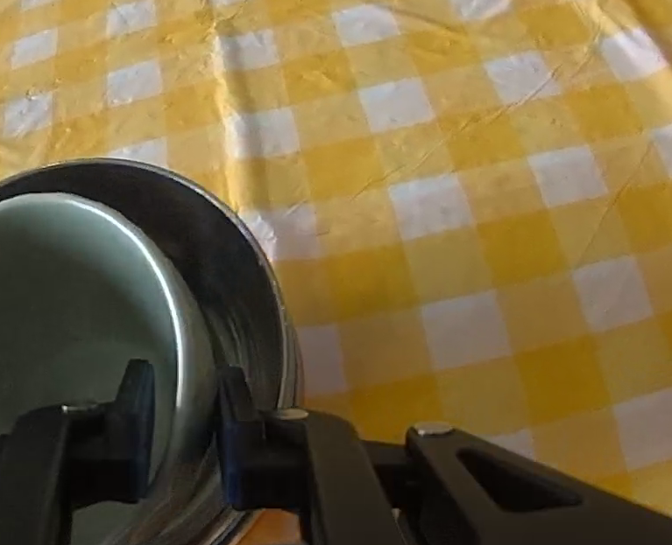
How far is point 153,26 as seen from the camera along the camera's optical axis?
1.102 ft

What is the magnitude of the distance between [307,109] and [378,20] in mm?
67

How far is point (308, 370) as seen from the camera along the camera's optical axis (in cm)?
24.4

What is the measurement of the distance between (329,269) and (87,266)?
129 mm

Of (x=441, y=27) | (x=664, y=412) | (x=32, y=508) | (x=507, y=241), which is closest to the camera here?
(x=32, y=508)

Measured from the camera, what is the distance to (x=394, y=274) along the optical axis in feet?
0.84

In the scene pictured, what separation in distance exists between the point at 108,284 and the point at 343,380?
117 mm

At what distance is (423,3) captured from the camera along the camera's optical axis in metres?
0.32

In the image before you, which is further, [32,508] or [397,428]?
[397,428]

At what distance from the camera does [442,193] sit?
27.1 cm

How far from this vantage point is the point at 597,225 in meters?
0.26

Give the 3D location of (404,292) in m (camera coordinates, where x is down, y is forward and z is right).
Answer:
(0.008, 0.254, 0.027)

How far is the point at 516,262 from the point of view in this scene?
0.25 metres

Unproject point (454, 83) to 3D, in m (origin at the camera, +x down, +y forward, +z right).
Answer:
(-0.086, 0.296, 0.058)

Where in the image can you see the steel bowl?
(233,267)

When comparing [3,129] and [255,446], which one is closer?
[255,446]

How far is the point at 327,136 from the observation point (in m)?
0.29

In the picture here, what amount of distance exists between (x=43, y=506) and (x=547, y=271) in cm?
22.0
